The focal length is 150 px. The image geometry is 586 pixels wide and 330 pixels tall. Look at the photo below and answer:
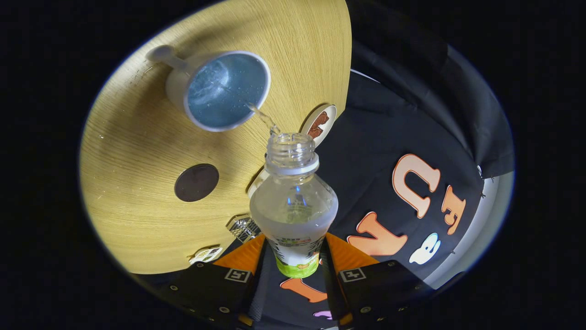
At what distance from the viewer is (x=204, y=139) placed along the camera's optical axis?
0.686 ft

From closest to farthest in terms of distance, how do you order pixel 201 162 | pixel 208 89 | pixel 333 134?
1. pixel 208 89
2. pixel 201 162
3. pixel 333 134

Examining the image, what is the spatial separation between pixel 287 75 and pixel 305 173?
10.05 inches

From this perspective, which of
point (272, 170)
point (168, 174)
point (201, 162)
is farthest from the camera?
point (201, 162)

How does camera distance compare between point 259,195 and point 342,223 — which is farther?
point 342,223

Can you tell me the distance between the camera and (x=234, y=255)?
91mm

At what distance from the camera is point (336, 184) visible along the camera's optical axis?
0.65 metres

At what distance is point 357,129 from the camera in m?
0.71

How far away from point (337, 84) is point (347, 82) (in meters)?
0.08

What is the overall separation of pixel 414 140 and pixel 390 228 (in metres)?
0.56

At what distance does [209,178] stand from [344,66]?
19.76 inches

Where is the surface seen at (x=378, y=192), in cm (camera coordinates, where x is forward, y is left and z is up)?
(60.4, -36.6, -11.3)

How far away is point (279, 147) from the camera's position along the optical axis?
0.08 meters

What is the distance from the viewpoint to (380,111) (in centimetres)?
72.7

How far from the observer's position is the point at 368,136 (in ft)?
2.28

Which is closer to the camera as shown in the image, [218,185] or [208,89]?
[208,89]

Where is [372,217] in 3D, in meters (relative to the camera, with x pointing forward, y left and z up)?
(0.574, -0.332, -0.232)

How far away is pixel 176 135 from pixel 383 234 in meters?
0.78

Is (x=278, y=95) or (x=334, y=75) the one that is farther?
(x=334, y=75)

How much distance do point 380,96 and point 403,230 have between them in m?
0.90

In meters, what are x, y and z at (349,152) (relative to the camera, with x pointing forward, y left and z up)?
(0.685, -0.252, 0.102)

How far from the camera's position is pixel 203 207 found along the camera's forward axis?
1.093ft

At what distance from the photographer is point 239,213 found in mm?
552
